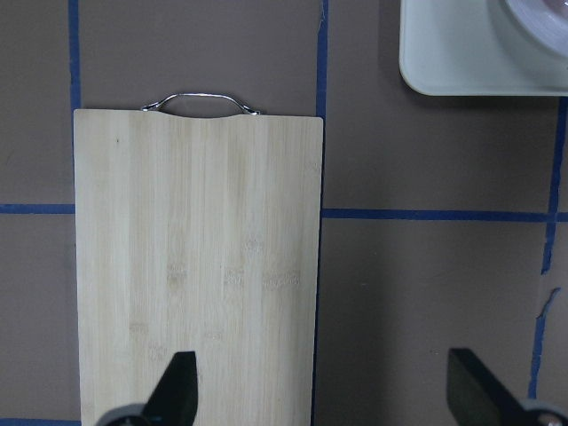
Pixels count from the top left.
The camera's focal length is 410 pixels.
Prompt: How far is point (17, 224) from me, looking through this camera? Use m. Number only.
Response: 0.422

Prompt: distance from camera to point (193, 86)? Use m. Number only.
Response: 0.405

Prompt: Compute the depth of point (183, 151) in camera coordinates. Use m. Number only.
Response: 0.403

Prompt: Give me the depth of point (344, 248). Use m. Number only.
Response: 0.422

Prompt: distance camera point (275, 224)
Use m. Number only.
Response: 0.411

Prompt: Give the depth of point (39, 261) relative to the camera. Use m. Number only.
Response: 0.427

